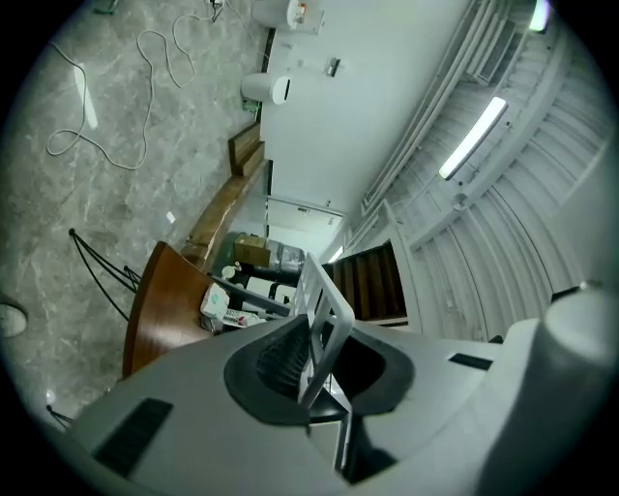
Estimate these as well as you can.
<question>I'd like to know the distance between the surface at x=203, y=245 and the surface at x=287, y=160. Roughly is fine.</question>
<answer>2.3 m.</answer>
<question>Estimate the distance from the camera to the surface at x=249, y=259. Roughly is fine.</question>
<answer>2.0 m.</answer>
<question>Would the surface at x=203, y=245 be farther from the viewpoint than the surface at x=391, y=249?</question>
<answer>No.</answer>
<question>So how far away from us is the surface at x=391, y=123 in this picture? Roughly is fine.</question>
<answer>1.9 m.</answer>
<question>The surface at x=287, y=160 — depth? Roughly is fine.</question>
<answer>2.6 m.</answer>
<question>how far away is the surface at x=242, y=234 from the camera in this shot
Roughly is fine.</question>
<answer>2.0 m.</answer>
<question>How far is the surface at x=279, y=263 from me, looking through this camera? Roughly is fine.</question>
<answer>2.5 m.</answer>
